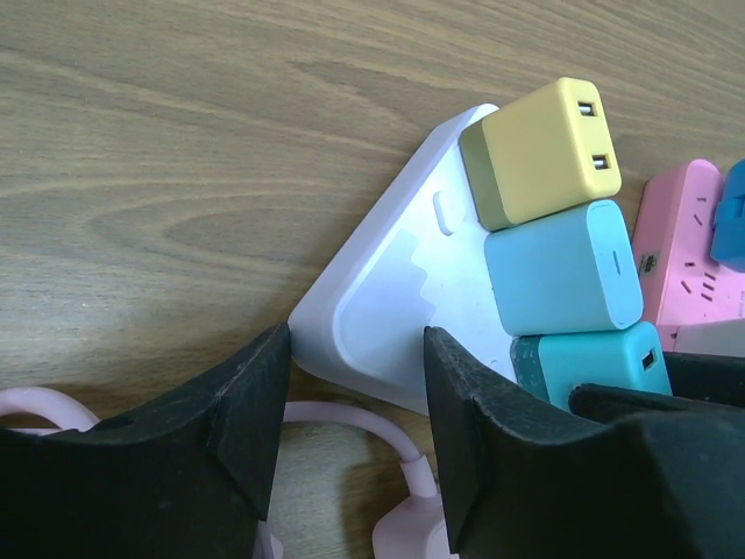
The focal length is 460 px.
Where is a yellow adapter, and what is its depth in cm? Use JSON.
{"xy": [539, 156], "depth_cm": 15.1}
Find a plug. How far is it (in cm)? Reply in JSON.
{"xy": [412, 532], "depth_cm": 15.5}
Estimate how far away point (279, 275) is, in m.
0.177
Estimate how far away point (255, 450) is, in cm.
10.4
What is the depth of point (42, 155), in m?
0.147
